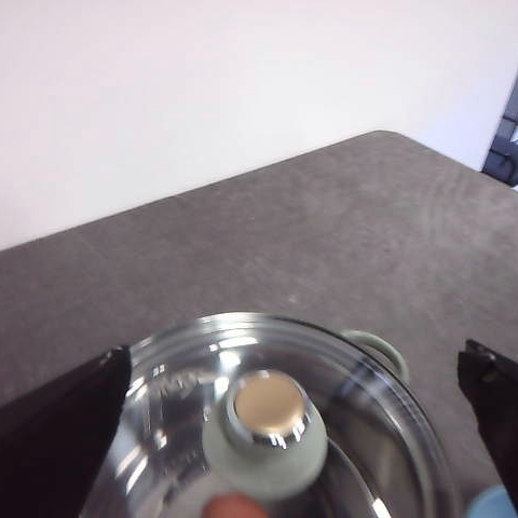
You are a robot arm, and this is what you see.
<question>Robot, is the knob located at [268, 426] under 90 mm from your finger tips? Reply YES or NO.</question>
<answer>NO.</answer>
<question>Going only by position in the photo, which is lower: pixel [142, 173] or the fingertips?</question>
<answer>The fingertips.</answer>
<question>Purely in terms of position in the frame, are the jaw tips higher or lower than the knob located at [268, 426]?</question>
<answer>Higher.</answer>
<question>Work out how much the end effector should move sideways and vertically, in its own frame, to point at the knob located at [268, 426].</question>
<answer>Left: 16 mm, down: 107 mm.</answer>
